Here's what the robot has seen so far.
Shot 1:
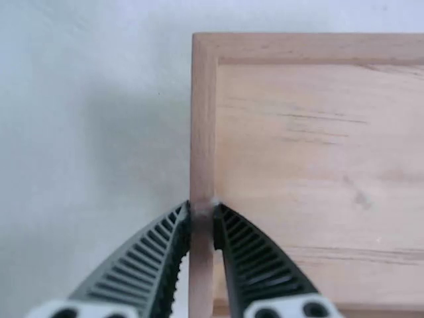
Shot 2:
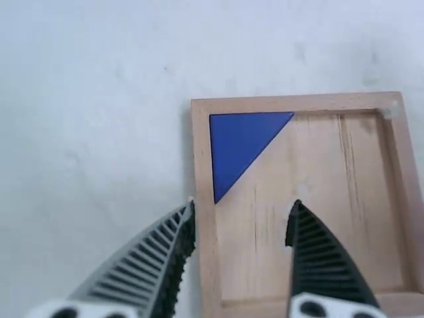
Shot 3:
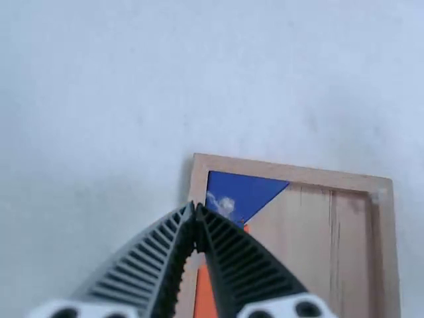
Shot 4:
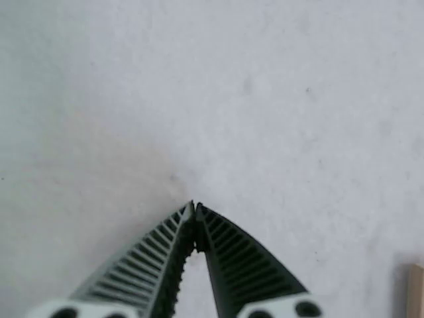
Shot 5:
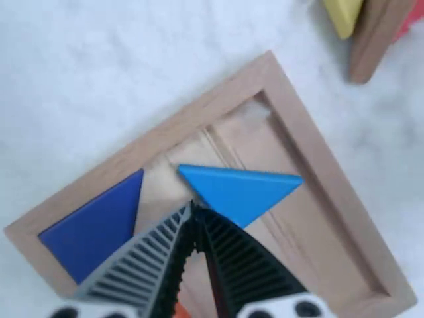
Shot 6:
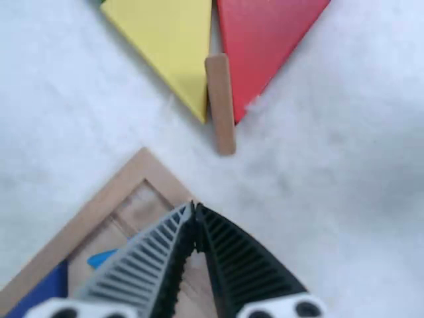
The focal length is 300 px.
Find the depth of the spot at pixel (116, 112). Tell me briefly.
Around 12.8 cm.
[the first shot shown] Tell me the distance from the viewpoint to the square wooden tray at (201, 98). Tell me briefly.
It's about 12.6 cm away.
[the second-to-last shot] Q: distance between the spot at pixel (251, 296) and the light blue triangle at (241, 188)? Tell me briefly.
Straight line: 3.7 cm.
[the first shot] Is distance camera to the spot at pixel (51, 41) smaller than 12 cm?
No.
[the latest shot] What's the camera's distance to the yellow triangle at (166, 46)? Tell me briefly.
Its depth is about 12.4 cm.
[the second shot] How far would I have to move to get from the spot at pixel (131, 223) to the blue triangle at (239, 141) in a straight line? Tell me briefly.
6.7 cm
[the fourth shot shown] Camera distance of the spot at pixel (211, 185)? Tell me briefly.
The spot at pixel (211, 185) sits about 12.8 cm away.
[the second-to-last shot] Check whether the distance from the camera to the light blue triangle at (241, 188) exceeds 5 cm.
Yes.
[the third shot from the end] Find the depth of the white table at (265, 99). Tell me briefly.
Looks like 12.6 cm.
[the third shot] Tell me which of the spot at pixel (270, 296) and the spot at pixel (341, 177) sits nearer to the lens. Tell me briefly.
The spot at pixel (270, 296) is the nearer one.
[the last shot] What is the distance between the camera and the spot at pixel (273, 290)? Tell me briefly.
Its depth is about 8.6 cm.
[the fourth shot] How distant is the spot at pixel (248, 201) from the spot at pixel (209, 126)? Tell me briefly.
About 3.6 cm apart.
